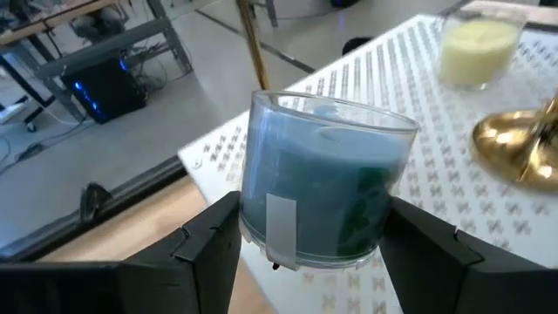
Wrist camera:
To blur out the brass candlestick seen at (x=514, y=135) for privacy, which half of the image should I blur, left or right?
right
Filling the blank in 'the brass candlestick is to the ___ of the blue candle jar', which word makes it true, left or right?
right
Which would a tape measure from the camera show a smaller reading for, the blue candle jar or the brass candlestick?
the blue candle jar
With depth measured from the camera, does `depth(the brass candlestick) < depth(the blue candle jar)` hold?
no
